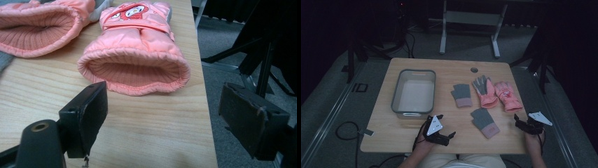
Behind the grey palm at <38, 24>, at a greater camera distance, sits point <83, 49>, by 3.6 cm.
The distance between the lens and point <216, 89> is 105.2 cm.
The camera's distance to point <66, 47> comes out to 19.6 cm.
In this image, the depth of point <219, 145> is roughly 77.6 cm.
In this image, the depth of point <147, 13> is roughly 18.0 cm.
The distance from the camera to point <143, 85> is 14.7 cm.
Measured from the camera, point <57, 22> is 16.5 cm away.
Taking depth into account, point <66, 47> and the grey palm at <38, 24> are 4.1 cm apart.
